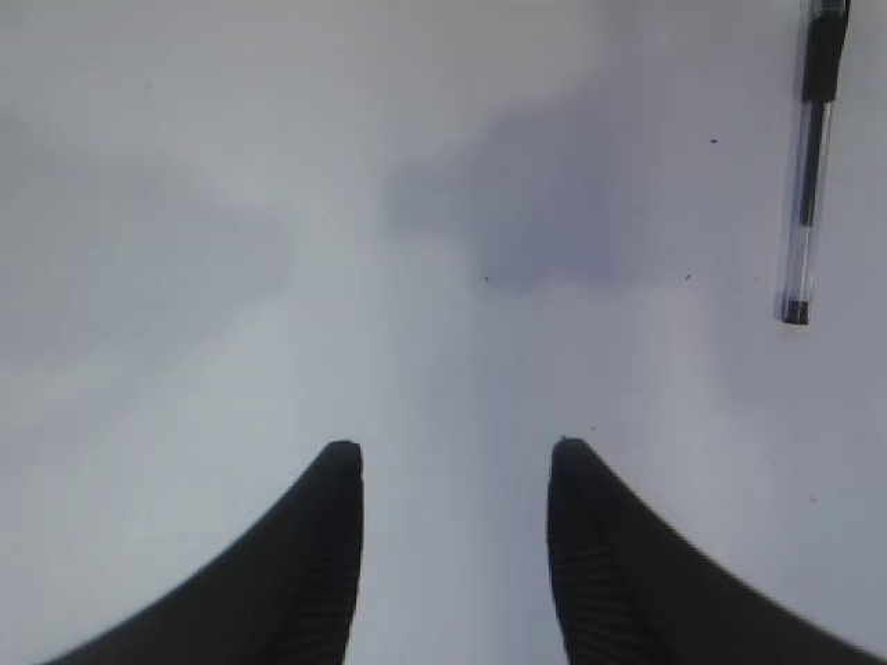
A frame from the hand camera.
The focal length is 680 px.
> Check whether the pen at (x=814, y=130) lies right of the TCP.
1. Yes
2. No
1
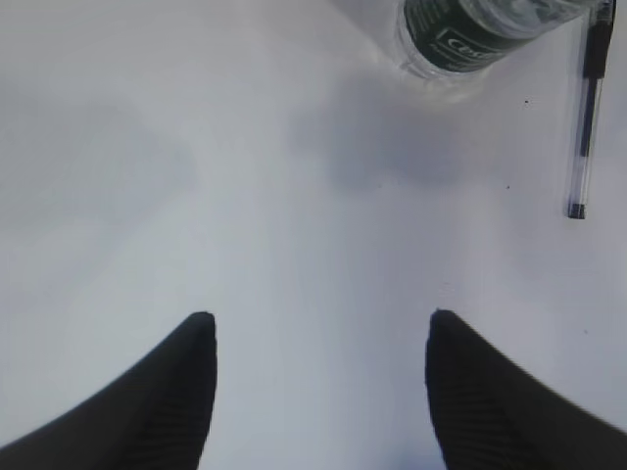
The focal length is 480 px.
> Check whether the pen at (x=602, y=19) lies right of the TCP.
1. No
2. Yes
2
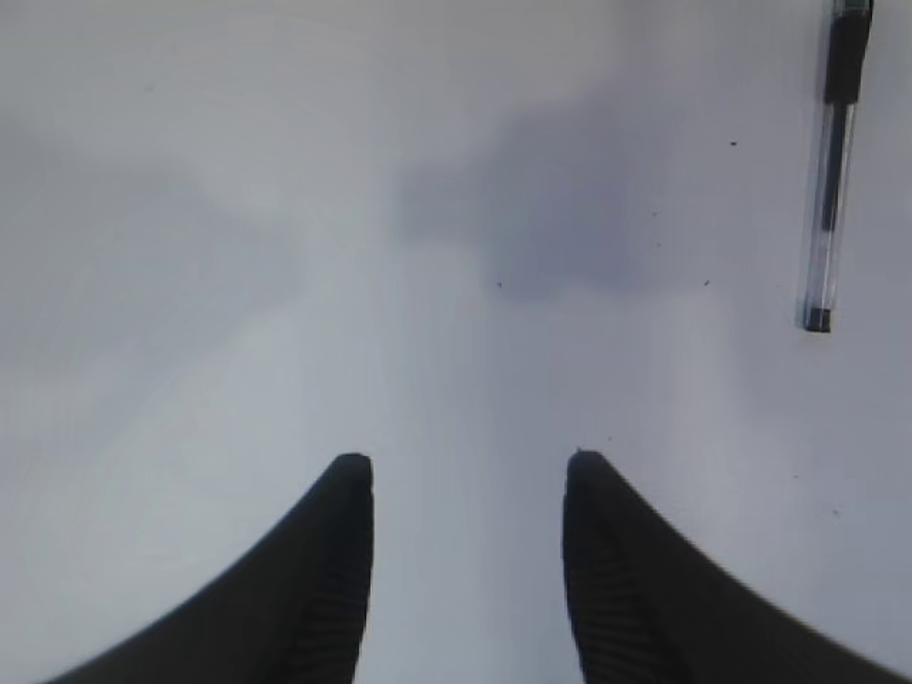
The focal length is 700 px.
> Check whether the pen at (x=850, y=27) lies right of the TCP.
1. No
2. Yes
2
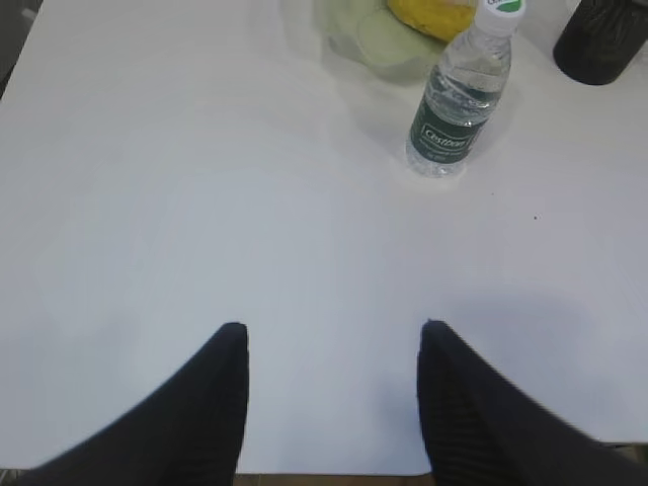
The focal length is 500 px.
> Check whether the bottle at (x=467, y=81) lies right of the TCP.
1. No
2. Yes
2
